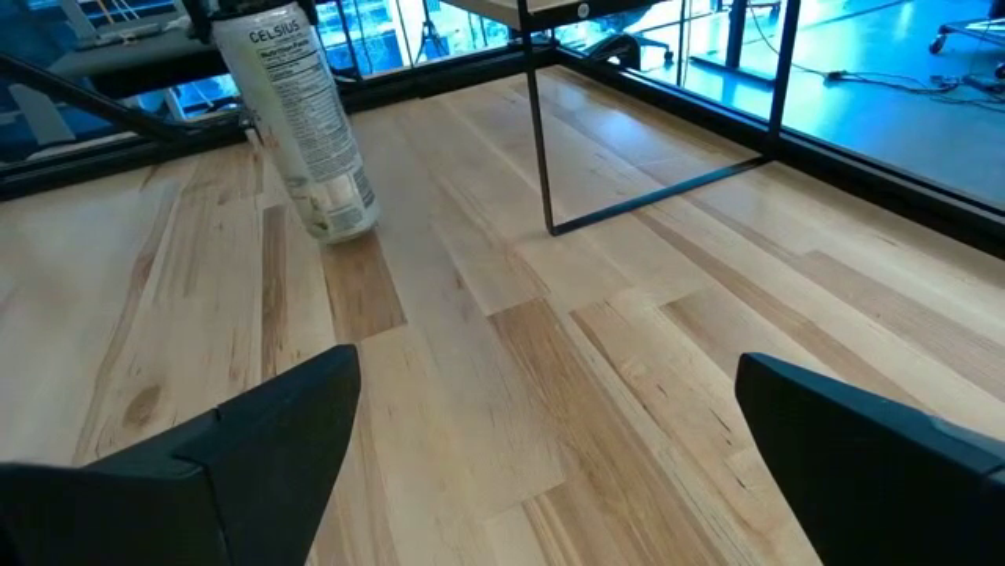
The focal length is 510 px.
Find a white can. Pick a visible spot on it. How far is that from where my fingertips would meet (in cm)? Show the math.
Where the fingertips would meet: at (560, 370), depth ≈ 10.9 cm
White can: at (267, 40), depth ≈ 29.2 cm
Forward = object depth - fingertip depth = 29.2 - 10.9 = 18.3 cm
Right of the fingertips ≈ -15.1 cm
Down from the fingertips ≈ -15.9 cm
Straight-line distance = √(forward² + right² + down²) = √(18.3² + (-15.1)² + (-15.9)²) = 28.6 cm
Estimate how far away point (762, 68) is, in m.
3.11
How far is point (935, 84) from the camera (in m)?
2.58
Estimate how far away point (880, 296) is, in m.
0.28
